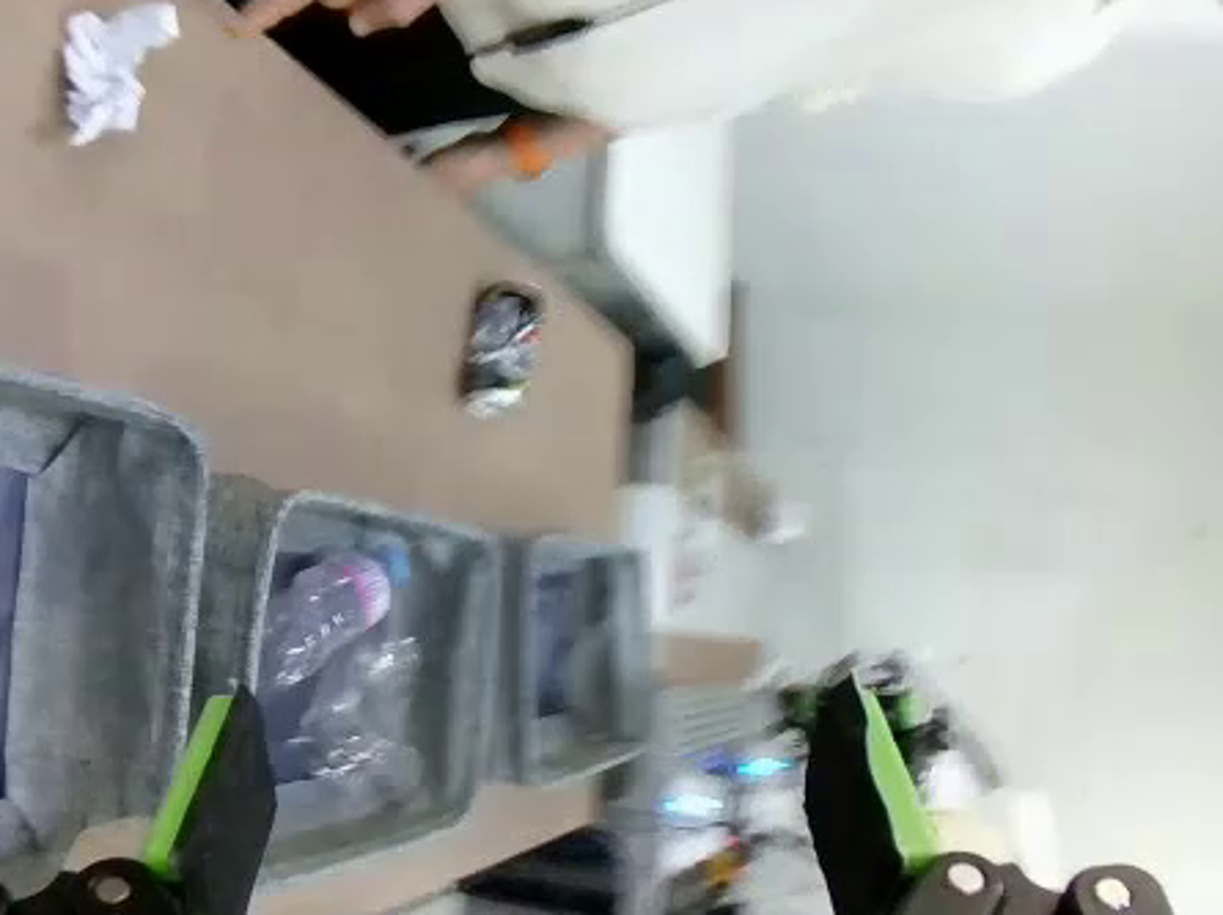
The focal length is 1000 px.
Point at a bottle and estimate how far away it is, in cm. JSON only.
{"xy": [339, 597], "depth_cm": 60.5}
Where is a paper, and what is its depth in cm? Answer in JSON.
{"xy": [105, 50], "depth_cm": 45.5}
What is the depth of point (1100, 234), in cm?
278.5
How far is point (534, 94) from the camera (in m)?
0.749
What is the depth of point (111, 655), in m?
0.456
